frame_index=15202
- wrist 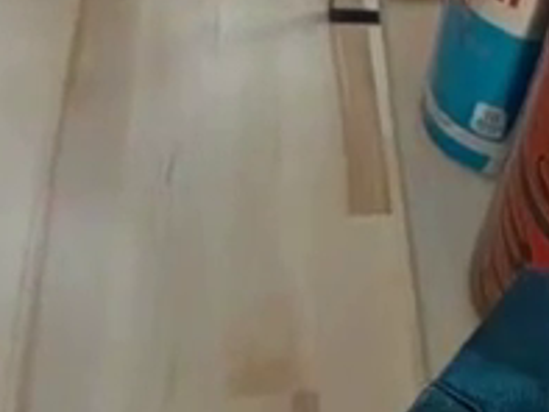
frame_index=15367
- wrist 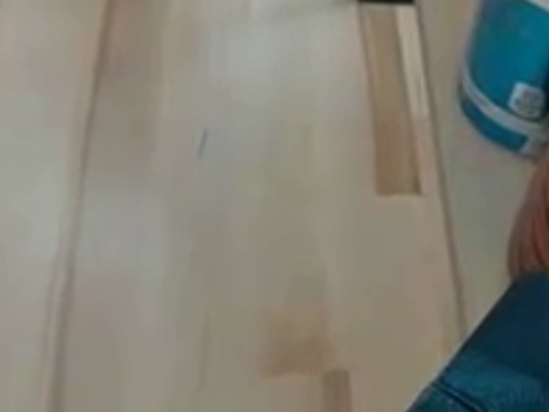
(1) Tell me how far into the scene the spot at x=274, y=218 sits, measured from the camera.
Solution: The distance from the camera to the spot at x=274, y=218 is 18.0 inches.
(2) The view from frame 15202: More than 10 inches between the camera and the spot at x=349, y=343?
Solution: yep
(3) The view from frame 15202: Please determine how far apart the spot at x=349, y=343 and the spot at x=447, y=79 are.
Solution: As the crow flies, the spot at x=349, y=343 to the spot at x=447, y=79 is 6.9 inches.
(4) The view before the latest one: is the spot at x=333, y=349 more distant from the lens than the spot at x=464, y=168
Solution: yep
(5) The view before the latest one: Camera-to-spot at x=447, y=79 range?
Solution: The scene depth at the spot at x=447, y=79 is 11.2 inches.
